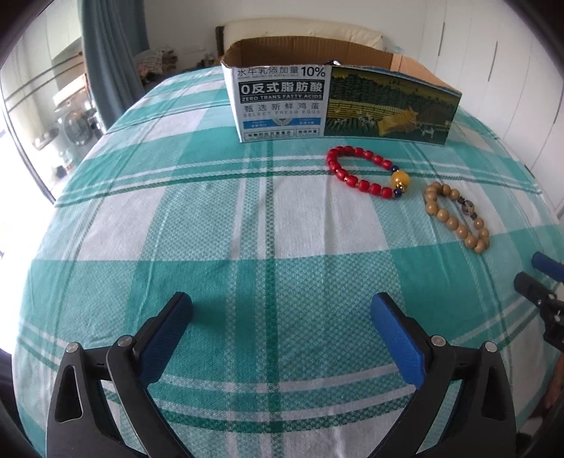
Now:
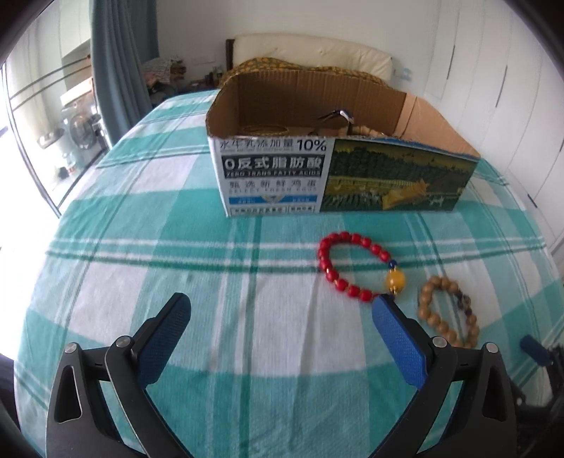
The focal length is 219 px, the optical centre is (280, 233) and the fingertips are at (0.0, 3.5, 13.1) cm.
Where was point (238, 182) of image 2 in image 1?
[252, 106]
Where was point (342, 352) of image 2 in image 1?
[363, 234]
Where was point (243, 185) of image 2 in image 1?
[256, 108]
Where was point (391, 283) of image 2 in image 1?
[397, 181]
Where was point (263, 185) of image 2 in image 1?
[274, 108]
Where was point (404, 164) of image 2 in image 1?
[392, 91]
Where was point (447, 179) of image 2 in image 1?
[433, 110]
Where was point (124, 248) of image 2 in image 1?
[141, 178]
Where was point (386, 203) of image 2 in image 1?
[382, 128]
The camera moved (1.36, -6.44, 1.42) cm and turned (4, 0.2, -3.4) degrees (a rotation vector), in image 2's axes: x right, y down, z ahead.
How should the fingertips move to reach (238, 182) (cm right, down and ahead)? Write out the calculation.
Match in image 1: (252, 106)
Lens distortion: too large to triangulate
Estimated depth: about 16.7 cm
Right of the camera = (x - centre x) * depth / focal length = (238 - 280) * 16.7 / 219 = -3.2 cm
Down from the camera = (y - centre y) * depth / focal length = (182 - 233) * 16.7 / 219 = -3.9 cm
From the fingertips = (right, down, depth) - fingertips = (-3.2, -3.9, 16.7) - (0.0, 3.5, 13.1) = (-3.2, -7.4, 3.6) cm
If I closed now, would that point be between the fingertips? no
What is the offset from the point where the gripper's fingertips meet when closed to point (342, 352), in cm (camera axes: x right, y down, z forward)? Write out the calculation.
Match in image 1: (363, 234)
Lens distortion: too large to triangulate
Estimated depth: about 12.3 cm
Right of the camera: about 4.1 cm
Down from the camera: about 7.8 cm
From the fingertips = (right, down, depth) - fingertips = (4.1, 7.8, 12.3) - (0.0, 3.5, 13.1) = (4.1, 4.3, -0.8) cm
If I closed now, would that point be between the fingertips? no
